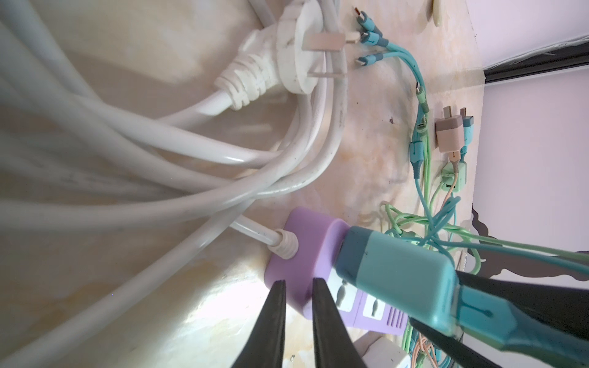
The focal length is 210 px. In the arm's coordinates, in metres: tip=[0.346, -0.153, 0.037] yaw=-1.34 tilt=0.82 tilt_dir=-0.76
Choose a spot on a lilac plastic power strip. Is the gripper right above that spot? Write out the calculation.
Lilac plastic power strip: at (320, 230)
Spot straight below the gripper: (261, 270)
Error right in the image ≈ 0.017 m
Error up in the image ≈ 0.024 m
Image right, in the arm's axes = (cos(yaw), sin(yaw)) = (cos(-1.34), sin(-1.34)) = (0.229, -0.973)
Image up, in the arm's axes = (-sin(yaw), cos(yaw)) = (0.973, 0.229)
Move = error right * image right + error up * image up = 0.017 * (0.229, -0.973) + 0.024 * (0.973, 0.229) = (0.027, -0.011) m
Goal = tip + move = (0.346, -0.153) + (0.027, -0.011) = (0.373, -0.164) m
Distance to move = sqrt(0.027^2 + (-0.011)^2) = 0.029 m
Lined up (within 0.02 m)? 0.029 >= 0.02, so no
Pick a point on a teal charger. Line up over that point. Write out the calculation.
Teal charger: at (377, 261)
Spot straight below the gripper: (261, 270)
Error right in the image ≈ 0.030 m
Error up in the image ≈ 0.013 m
Image right, in the arm's axes = (cos(yaw), sin(yaw)) = (cos(-1.34), sin(-1.34)) = (0.229, -0.973)
Image up, in the arm's axes = (-sin(yaw), cos(yaw)) = (0.973, 0.229)
Move = error right * image right + error up * image up = 0.030 * (0.229, -0.973) + 0.013 * (0.973, 0.229) = (0.020, -0.026) m
Goal = tip + move = (0.346, -0.153) + (0.020, -0.026) = (0.366, -0.179) m
Distance to move = sqrt(0.020^2 + (-0.026)^2) = 0.033 m
Lined up before the move (within 0.02 m)? 0.033 >= 0.02, so no
